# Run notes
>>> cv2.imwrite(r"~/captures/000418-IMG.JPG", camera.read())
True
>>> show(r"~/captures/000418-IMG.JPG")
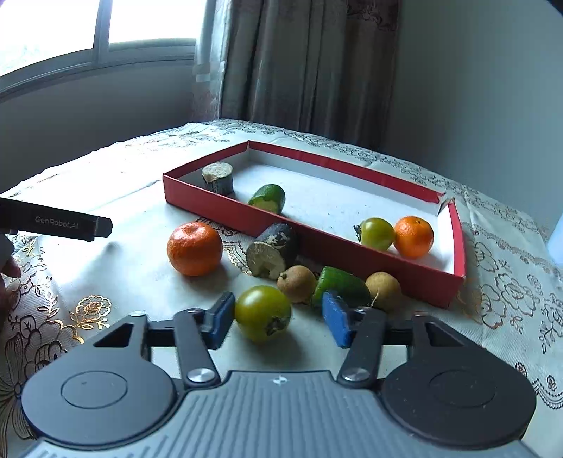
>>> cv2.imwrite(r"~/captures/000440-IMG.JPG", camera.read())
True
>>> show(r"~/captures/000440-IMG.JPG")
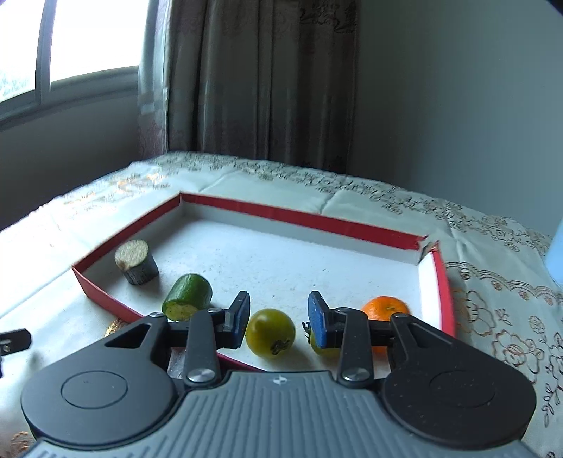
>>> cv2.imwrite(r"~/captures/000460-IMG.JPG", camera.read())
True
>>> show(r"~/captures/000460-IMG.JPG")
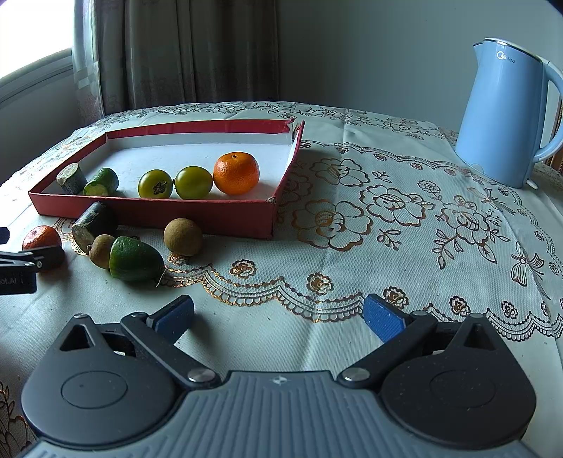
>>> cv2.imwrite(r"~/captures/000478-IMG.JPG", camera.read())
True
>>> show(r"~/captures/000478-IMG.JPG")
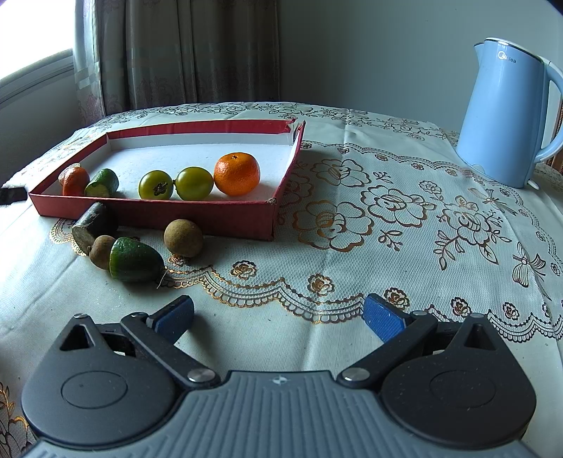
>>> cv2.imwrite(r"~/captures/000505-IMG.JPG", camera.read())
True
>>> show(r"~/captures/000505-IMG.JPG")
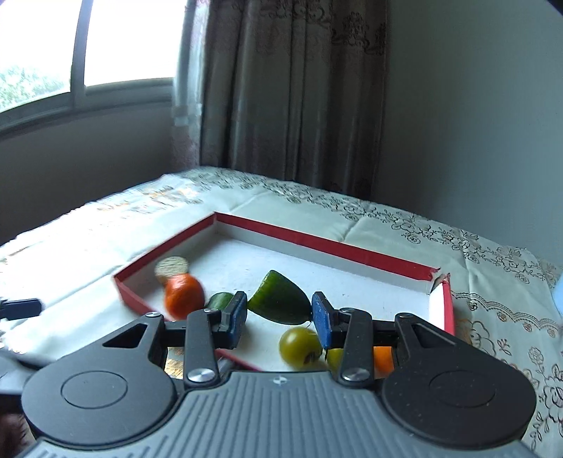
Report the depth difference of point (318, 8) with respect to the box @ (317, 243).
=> roughly 34.3 centimeters
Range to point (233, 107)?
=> roughly 71.4 centimeters
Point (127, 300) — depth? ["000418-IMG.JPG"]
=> roughly 16.1 centimeters
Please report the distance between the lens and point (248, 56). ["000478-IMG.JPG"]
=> roughly 97.4 centimeters
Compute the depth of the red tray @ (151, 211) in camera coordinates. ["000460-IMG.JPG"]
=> roughly 19.0 centimeters
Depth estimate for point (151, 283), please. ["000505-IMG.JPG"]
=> roughly 27.0 centimeters
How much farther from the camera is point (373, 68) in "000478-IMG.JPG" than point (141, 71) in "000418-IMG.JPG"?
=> 16.4 centimeters
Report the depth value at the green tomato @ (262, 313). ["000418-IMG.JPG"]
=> roughly 14.3 centimeters
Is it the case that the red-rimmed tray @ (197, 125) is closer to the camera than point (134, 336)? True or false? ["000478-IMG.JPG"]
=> false
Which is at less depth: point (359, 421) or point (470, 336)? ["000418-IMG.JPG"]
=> point (359, 421)
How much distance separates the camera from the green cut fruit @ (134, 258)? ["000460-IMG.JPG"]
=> roughly 15.6 centimeters
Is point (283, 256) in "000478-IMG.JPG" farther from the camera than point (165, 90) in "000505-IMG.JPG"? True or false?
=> false
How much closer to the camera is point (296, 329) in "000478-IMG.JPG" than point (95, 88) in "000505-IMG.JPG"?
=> 46.9 centimeters
